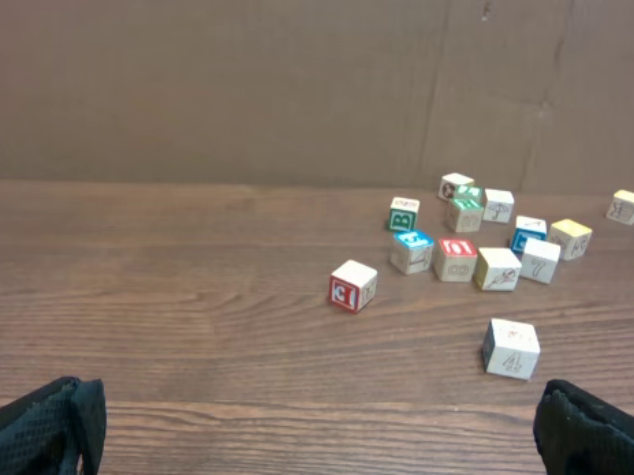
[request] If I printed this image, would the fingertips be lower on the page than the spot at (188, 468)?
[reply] no
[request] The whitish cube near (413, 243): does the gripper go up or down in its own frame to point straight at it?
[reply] down
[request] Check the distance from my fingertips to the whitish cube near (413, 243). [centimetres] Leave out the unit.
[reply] 35.8
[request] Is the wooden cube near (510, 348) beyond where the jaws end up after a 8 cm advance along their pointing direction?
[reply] yes
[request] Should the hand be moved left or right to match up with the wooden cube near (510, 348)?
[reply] right
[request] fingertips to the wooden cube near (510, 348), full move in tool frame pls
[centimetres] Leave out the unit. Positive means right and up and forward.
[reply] 14.7, -13.0, 17.9
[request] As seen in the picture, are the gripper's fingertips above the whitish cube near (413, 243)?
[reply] no
